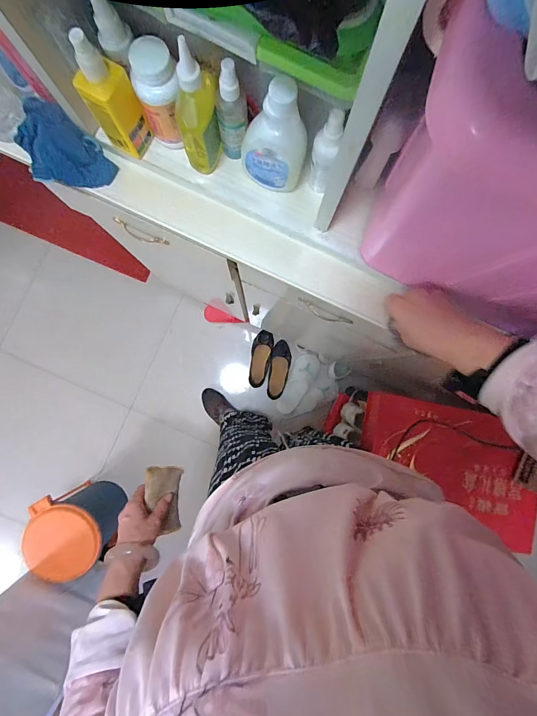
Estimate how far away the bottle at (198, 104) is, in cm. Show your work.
Edges: (184, 37), (195, 170)
True size ≈ 16.4 cm
Size in the image = √((195 - 184)² + (170 - 37)²) = 133 px
Focal length ≈ 320 px
Depth = focal length × true size / size in the image = 320 × 16.4 / 133 = 39.5 cm
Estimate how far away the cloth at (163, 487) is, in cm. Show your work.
Edges: (165, 466), (162, 535)
True size ≈ 12.5 cm
Size in the image = √((165 - 162)² + (535 - 466)²) = 69 px
Depth = focal length × true size / size in the image = 320 × 12.5 / 69 = 58.0 cm
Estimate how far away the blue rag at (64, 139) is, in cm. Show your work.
Edges: (23, 102), (111, 184)
True size ≈ 17.4 cm
Size in the image = √((111 - 23)² + (184 - 102)²) = 120 px
Depth = focal length × true size / size in the image = 320 × 17.4 / 120 = 46.4 cm
